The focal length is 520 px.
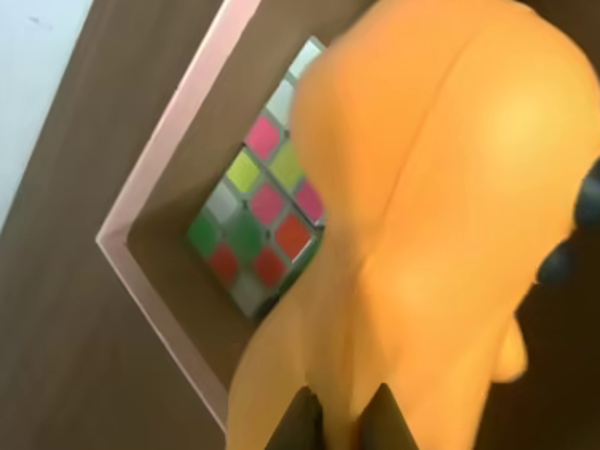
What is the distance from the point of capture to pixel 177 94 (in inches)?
7.75

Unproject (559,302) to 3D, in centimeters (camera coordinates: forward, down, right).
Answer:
(21.5, 3.3, 11.1)

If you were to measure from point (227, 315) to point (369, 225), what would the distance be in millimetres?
152

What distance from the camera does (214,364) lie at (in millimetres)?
203

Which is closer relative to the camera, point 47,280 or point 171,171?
point 171,171

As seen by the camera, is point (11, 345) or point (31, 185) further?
point (11, 345)

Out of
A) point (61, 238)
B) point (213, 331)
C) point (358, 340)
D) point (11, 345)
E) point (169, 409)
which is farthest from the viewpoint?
point (11, 345)

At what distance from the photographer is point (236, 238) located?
0.792 ft

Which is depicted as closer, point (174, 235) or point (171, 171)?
point (171, 171)

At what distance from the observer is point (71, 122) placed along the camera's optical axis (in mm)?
415

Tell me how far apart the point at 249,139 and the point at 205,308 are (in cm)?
7.7

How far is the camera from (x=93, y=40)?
394 millimetres

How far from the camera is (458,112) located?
97mm

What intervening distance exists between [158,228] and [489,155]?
0.582 ft

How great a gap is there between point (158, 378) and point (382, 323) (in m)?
0.31

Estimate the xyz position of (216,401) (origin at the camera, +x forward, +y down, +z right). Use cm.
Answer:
(19.4, 6.6, -3.1)

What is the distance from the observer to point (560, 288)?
21.4 cm

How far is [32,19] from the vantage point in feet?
1.23

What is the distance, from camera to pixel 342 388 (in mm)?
83

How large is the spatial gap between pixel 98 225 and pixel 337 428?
0.36 meters

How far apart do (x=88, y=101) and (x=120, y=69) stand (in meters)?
0.04

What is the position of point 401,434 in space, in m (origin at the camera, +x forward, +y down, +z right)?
(0.071, 0.029, 0.014)

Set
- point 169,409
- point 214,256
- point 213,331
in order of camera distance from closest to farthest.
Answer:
point 213,331
point 214,256
point 169,409
